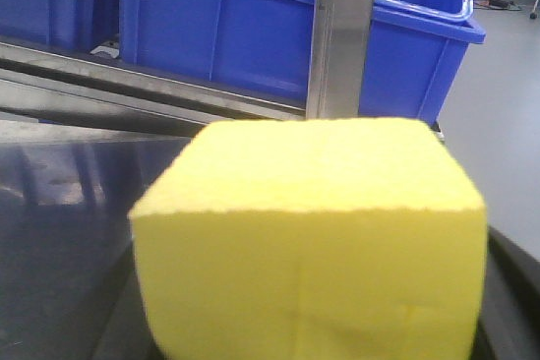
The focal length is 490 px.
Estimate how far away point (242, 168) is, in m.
0.084
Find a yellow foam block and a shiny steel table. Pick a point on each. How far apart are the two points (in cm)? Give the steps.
Yellow foam block: pixel (309, 242), depth ≈ 7.3 cm
Shiny steel table: pixel (59, 192), depth ≈ 47.9 cm
Difference in the image plane ≈ 25.1 cm
Depth difference = 47.9 − 7.3 = 40.6 cm
Total distance = √(difference in the image plane² + depth difference²) = √(25.1² + 40.6²) = 47.7 cm
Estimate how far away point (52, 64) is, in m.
0.615
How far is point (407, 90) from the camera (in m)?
0.662
